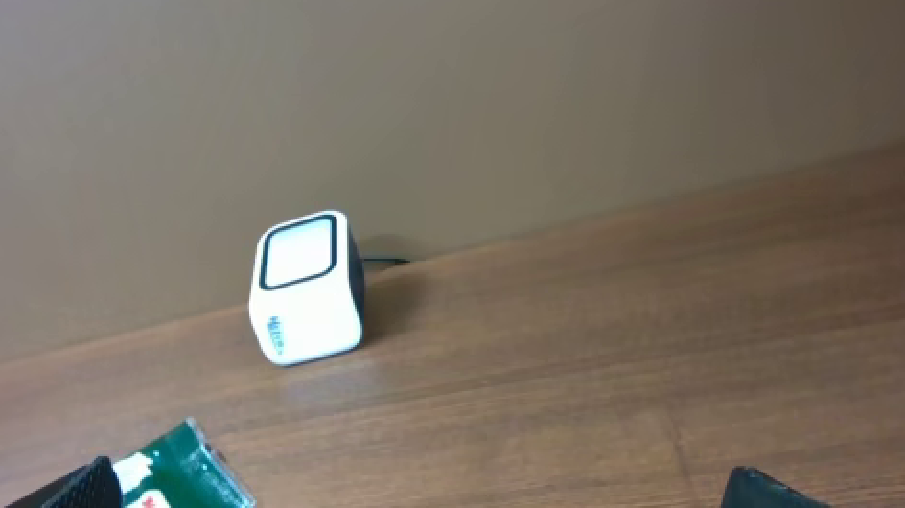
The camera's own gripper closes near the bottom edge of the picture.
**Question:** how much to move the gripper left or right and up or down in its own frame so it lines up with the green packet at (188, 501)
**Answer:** 15.0 cm to the left; 23.1 cm down.

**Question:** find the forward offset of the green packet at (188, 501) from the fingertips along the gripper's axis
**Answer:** About 22.7 cm.

